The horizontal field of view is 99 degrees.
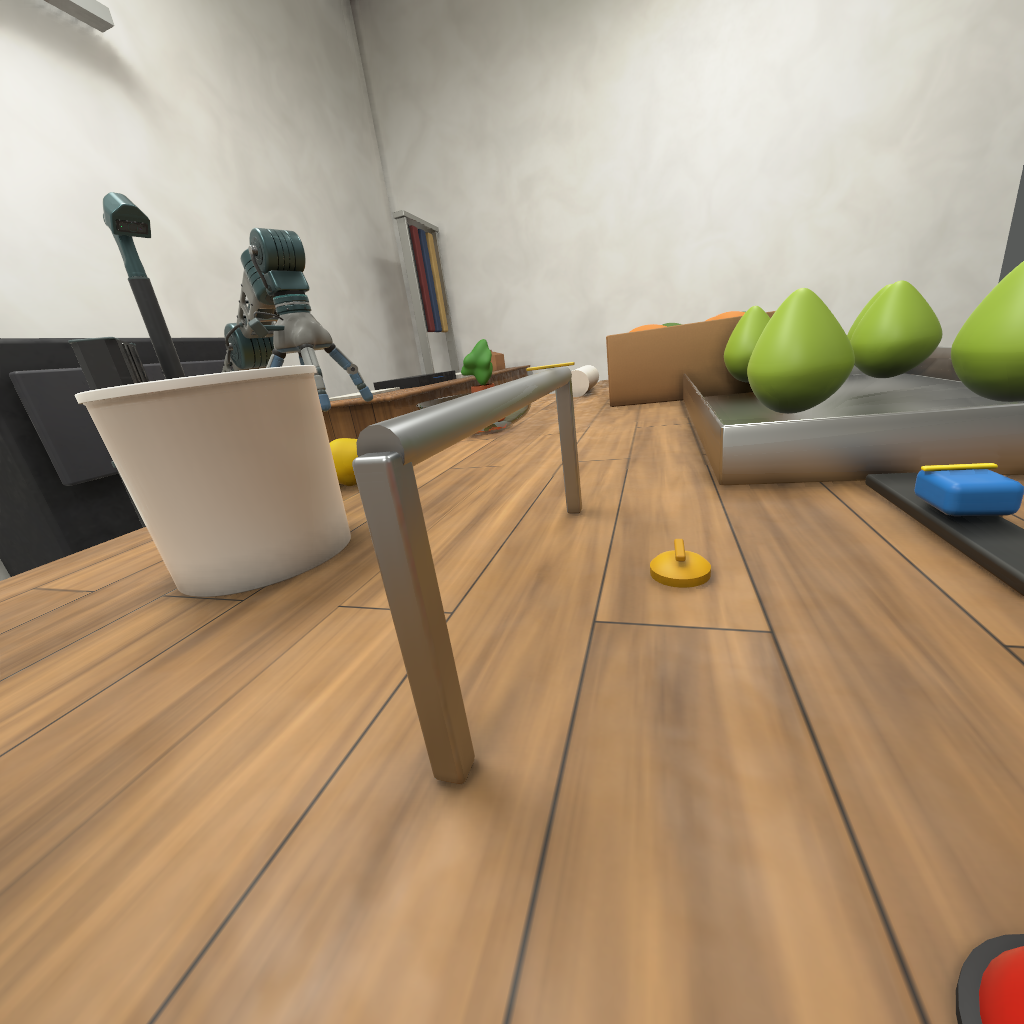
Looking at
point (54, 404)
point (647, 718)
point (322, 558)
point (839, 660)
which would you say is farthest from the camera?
point (54, 404)

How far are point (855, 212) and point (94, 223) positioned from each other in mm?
4565

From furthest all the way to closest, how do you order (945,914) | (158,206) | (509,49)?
(509,49), (158,206), (945,914)

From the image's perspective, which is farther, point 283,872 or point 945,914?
point 283,872

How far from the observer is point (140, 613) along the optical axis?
45.5 cm

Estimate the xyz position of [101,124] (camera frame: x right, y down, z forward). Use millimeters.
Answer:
(-1831, -1728, 1951)

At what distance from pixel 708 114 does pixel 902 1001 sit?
4515 mm

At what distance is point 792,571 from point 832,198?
418.1 cm

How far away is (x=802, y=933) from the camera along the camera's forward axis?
0.15 meters

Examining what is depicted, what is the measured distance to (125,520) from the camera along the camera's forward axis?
1576mm

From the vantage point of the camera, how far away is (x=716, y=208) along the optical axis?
337.1 cm

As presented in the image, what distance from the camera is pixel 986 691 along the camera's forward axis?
0.758ft

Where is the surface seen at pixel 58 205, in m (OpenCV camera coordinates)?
(-1.871, -1.264, 1.804)

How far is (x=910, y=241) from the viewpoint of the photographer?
3.12 m

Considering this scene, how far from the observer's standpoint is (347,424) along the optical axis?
2165mm

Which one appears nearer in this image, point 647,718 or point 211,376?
point 647,718

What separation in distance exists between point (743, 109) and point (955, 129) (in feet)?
4.37

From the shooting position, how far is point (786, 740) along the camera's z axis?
0.721 feet

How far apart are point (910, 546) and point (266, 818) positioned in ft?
1.67

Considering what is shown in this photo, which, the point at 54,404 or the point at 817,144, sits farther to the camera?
the point at 817,144

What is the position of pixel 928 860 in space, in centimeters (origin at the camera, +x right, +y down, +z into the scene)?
(15.7, 13.2, 16.5)

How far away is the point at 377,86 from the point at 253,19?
4.184 feet

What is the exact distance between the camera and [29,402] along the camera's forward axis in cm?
130.0
